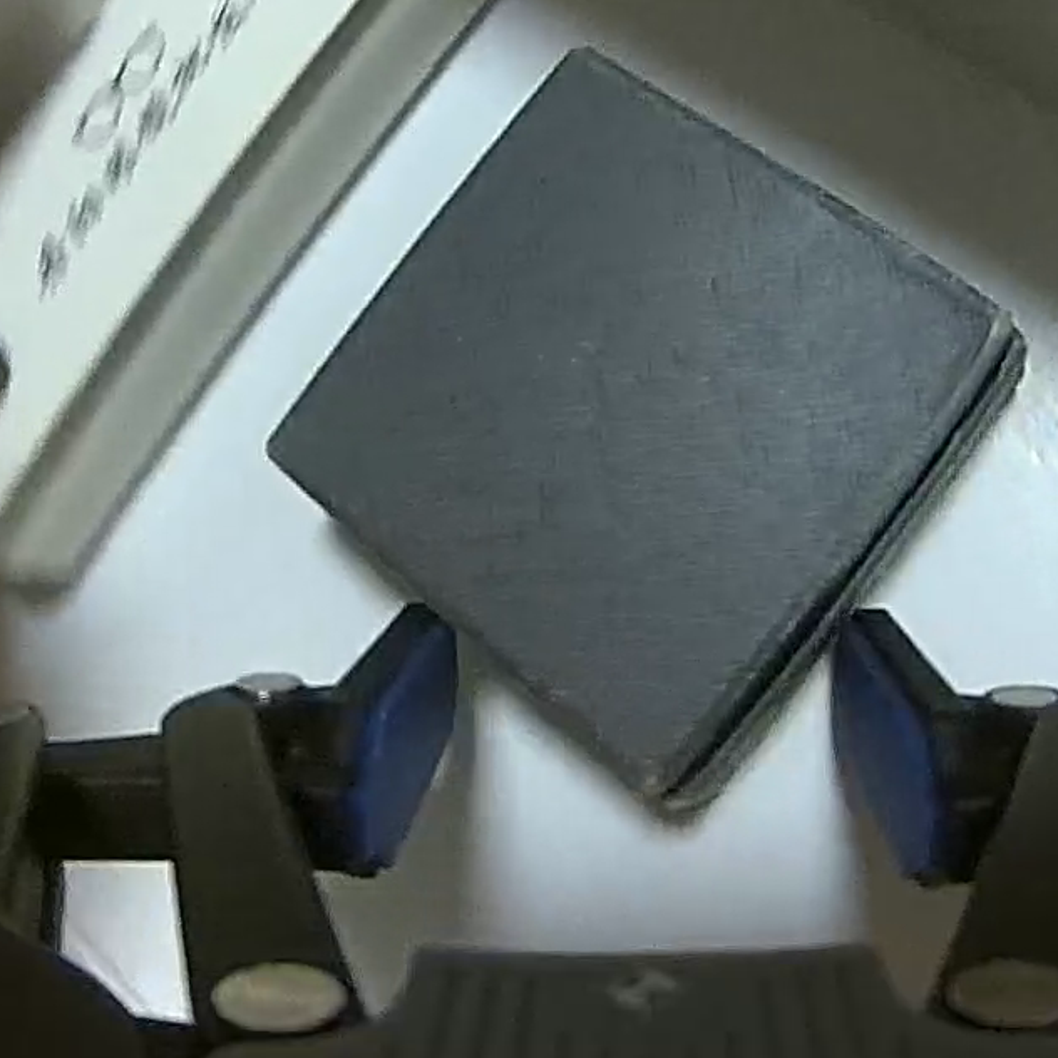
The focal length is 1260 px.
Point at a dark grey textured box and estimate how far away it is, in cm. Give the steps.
Pixel: (648, 399)
Opposite edges: (472, 641), (811, 184)
Apparent span = √((811 - 472)² + (641 - 184)²) = 569 px
True span ≈ 6.6 cm
Depth = focal length × true span / apparent span = 1260 × 6.6 / 569 = 14.6 cm
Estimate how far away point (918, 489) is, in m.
0.14
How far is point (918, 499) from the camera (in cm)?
13.9
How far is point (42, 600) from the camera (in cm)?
20.0
